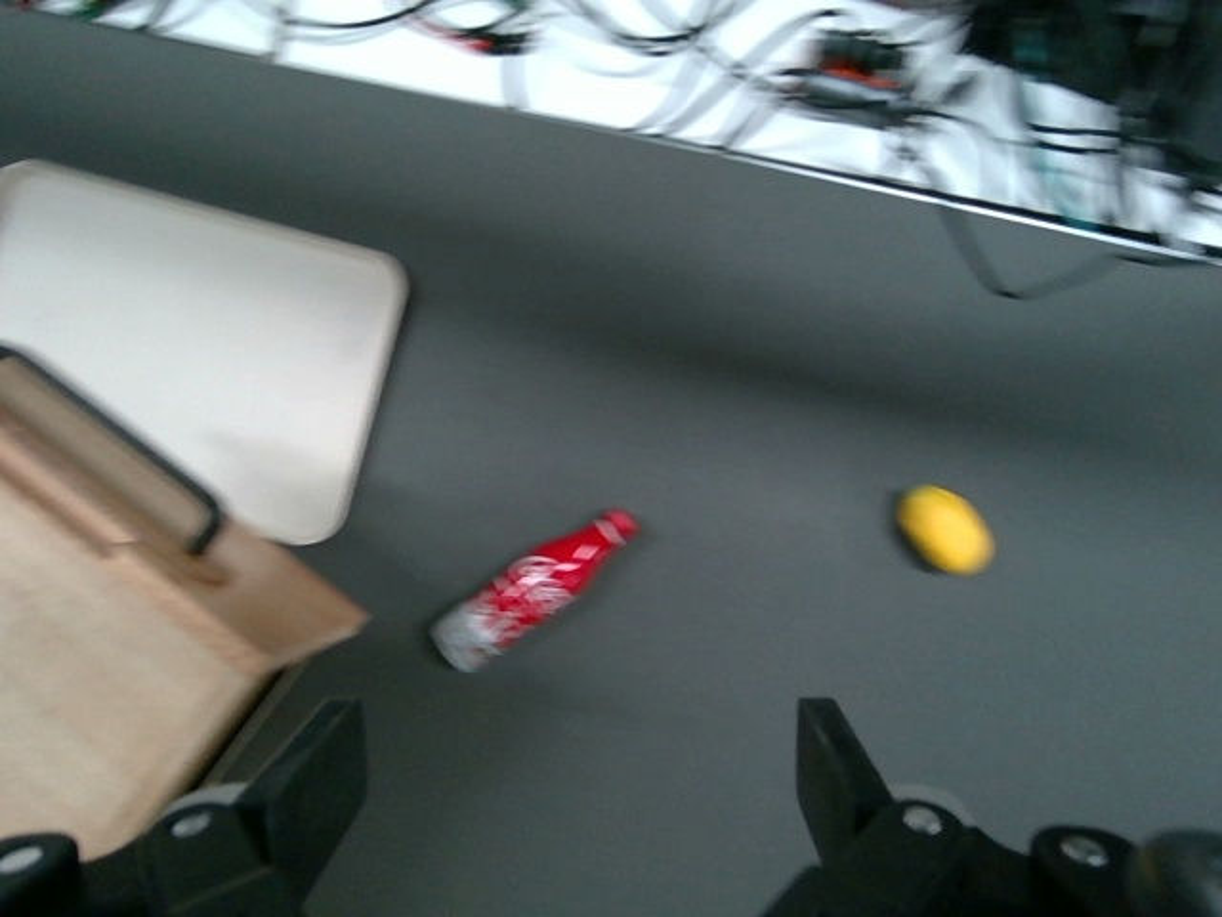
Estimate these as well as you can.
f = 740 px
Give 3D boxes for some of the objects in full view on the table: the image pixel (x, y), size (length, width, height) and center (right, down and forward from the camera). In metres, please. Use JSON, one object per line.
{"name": "red soda bottle", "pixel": [535, 587], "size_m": [0.190, 0.053, 0.050], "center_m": [-0.061, 0.107, 0.635]}
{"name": "yellow lemon", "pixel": [942, 526], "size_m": [0.101, 0.057, 0.040], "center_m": [0.296, 0.068, 0.643]}

